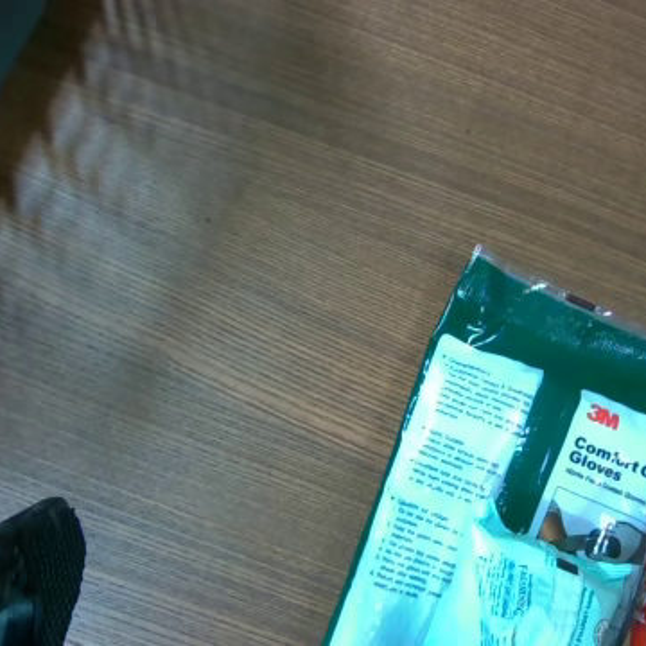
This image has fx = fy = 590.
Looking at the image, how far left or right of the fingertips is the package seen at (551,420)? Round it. 8 centimetres to the right
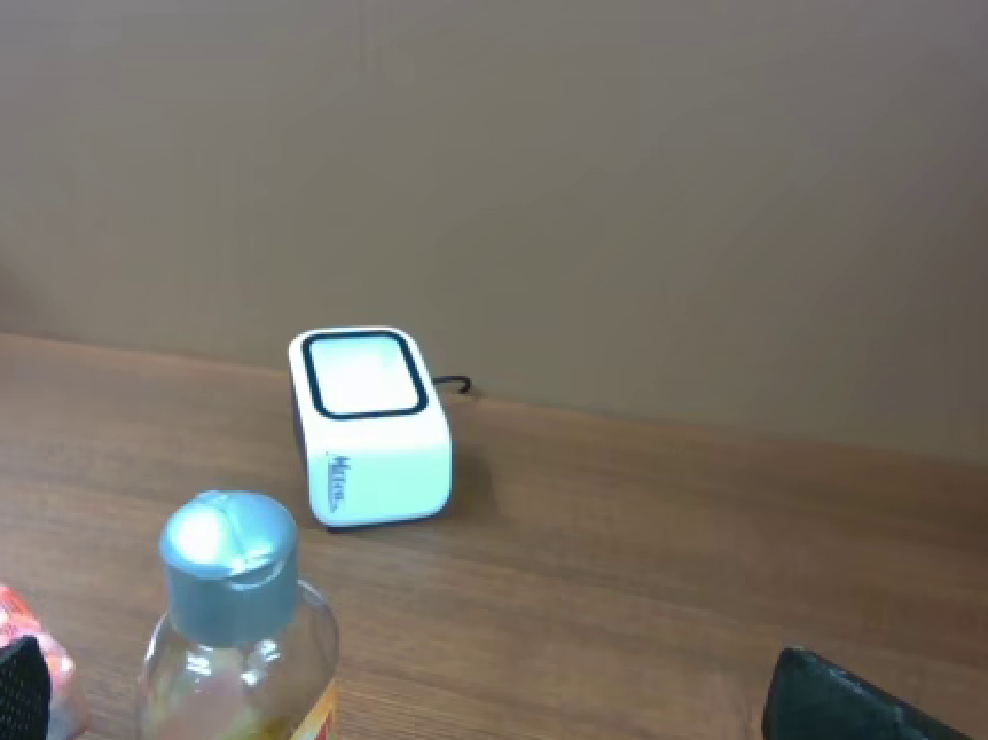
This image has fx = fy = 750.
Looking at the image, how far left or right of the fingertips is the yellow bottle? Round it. 4 centimetres to the left
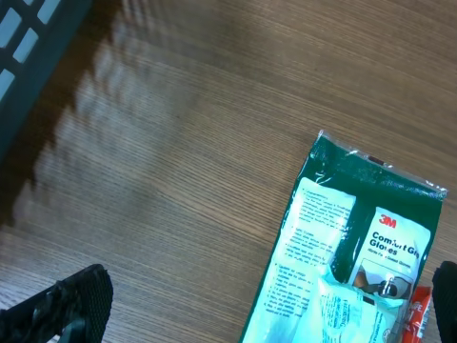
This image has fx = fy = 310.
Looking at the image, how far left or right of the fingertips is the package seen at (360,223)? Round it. 8 centimetres to the right
